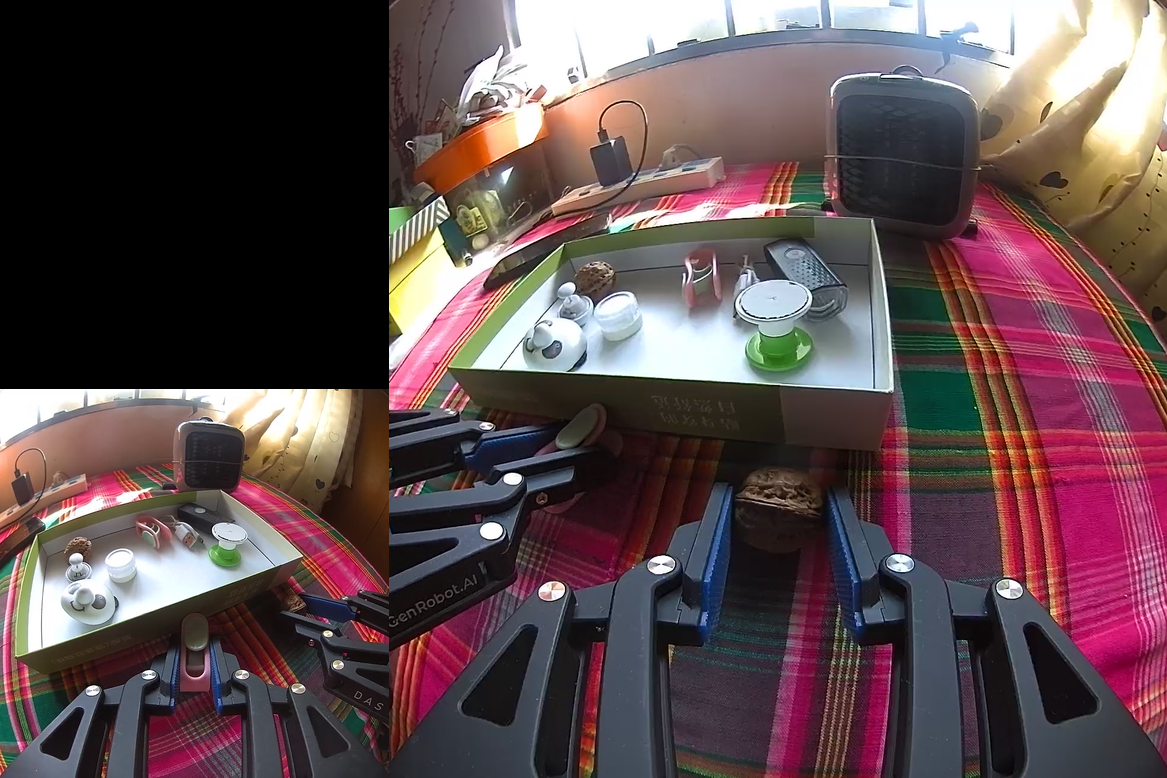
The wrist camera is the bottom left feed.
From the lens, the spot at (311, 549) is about 23 centimeters away.
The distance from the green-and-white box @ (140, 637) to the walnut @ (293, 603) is 12 centimeters.
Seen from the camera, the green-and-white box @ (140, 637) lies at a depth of 11 centimeters.
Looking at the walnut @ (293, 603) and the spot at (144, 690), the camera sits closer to the spot at (144, 690).
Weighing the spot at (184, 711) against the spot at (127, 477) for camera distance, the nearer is the spot at (184, 711).
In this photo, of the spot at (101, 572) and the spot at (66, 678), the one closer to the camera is the spot at (66, 678).
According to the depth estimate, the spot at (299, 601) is 13 centimeters from the camera.
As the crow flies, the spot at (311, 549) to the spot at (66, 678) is 32 centimeters.
